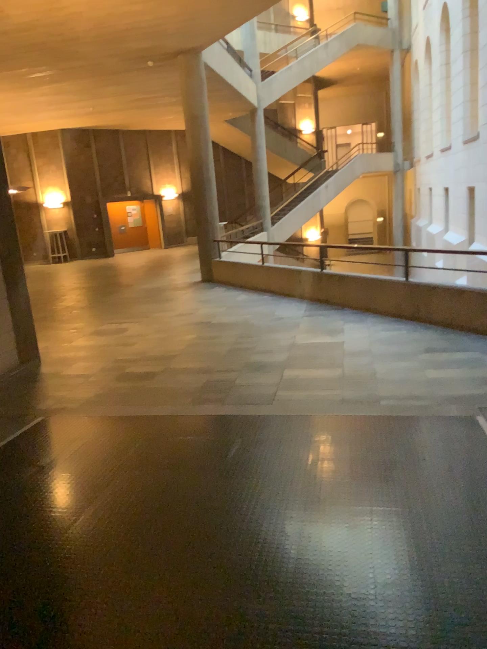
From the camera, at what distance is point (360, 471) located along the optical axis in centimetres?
325

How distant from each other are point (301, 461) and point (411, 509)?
2.72ft

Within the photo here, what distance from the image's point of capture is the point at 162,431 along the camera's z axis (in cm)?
414

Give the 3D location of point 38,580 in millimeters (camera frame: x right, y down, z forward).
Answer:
(-930, 1198, 2424)

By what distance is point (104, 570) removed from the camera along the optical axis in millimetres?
2451

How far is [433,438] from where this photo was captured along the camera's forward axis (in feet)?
12.0

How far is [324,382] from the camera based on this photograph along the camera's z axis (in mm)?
4949

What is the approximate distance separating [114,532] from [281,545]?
2.87 feet

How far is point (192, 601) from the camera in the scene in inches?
87.1

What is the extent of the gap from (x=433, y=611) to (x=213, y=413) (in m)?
2.67

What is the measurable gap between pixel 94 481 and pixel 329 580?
169 cm

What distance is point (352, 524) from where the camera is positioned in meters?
2.67

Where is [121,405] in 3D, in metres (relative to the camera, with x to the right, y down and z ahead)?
(-1.09, 0.80, 4.80)

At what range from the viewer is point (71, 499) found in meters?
3.13

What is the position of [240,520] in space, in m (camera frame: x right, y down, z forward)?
(-0.01, 1.06, 2.79)

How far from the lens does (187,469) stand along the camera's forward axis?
11.3 feet
